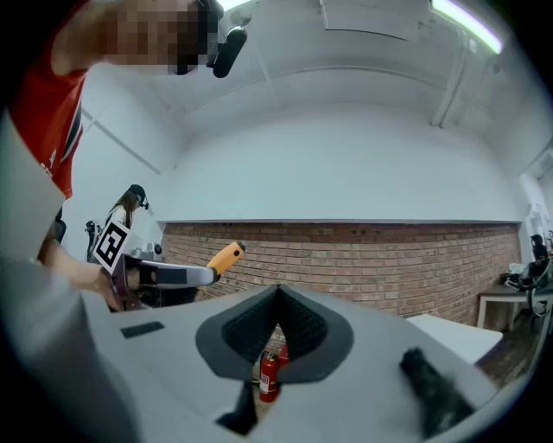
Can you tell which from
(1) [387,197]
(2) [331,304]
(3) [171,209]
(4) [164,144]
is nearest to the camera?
(2) [331,304]

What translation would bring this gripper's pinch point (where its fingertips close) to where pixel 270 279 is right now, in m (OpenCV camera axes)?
(-0.052, 0.390, 0.841)

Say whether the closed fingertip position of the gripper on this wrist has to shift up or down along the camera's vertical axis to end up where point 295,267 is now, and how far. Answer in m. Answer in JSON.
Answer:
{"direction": "down", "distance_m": 0.293}

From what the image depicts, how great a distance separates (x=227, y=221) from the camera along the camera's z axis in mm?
1122

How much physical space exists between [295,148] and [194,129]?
208.0 cm

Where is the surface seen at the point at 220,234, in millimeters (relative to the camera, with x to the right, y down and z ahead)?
(-552, 135, 1203)

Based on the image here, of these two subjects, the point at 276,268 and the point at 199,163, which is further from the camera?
the point at 199,163

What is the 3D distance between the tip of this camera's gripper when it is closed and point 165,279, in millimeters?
136

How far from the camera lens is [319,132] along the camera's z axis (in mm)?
1152

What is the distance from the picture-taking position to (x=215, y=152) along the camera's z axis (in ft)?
4.93

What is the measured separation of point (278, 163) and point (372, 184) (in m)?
0.80

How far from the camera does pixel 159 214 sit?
4.761 feet

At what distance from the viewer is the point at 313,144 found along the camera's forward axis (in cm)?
111.1

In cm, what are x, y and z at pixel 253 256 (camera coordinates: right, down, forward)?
(-19.9, 29.3, 104.5)

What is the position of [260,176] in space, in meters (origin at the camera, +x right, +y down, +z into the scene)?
(-0.155, -0.405, 1.133)

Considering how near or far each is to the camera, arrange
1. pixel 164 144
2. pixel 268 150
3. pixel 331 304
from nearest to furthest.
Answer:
pixel 331 304
pixel 268 150
pixel 164 144

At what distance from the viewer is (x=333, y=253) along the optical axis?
2.917 feet

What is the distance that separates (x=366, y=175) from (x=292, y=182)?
1.957 ft

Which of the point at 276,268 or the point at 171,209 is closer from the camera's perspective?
the point at 276,268

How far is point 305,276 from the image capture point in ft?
2.92

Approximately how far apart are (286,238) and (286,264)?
20.2 centimetres

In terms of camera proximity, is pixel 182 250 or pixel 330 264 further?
pixel 182 250

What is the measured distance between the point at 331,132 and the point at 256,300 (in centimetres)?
150.7

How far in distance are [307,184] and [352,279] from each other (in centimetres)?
76.9

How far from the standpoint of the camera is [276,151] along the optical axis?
119.6 cm

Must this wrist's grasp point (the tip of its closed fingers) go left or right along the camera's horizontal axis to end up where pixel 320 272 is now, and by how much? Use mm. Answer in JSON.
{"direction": "right", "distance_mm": 315}

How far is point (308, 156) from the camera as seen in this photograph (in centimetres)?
107.5
